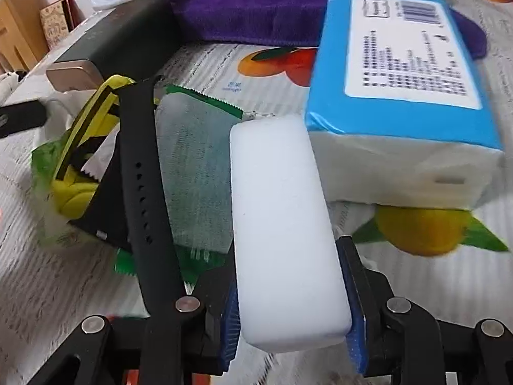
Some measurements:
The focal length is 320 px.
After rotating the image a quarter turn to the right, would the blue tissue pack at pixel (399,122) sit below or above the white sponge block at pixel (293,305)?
below
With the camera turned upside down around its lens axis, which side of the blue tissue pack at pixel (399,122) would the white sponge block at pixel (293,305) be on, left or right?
right
